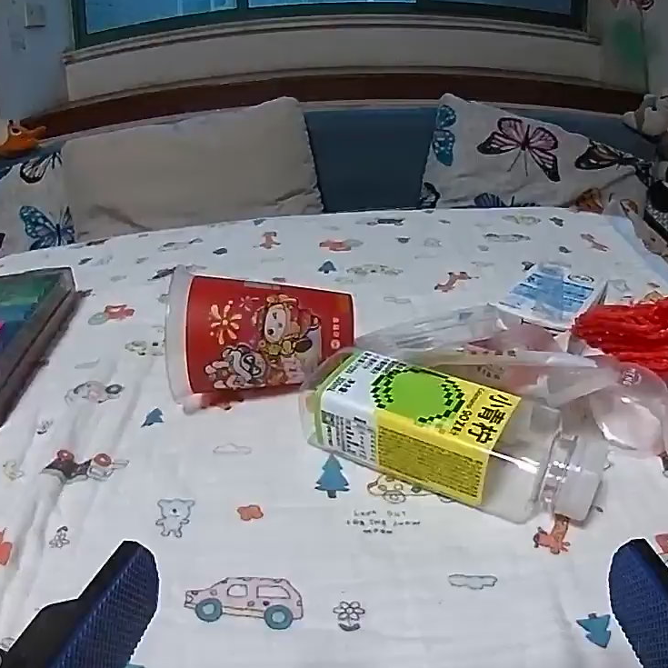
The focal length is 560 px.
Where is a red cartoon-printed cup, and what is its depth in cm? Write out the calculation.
Pixel: (241, 338)
Endpoints: (249, 392), (266, 283)
Apparent size = sqrt((266 - 249)^2 + (392 - 283)^2) = 110 px
Real size ≈ 6.9 cm
Depth = focal length * real size / apparent size = 560 * 6.9 / 110 = 35.1 cm
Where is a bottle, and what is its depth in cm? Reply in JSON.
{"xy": [488, 449], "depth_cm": 26.0}
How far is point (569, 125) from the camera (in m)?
1.347
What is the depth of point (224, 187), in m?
1.162
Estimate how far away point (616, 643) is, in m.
0.214
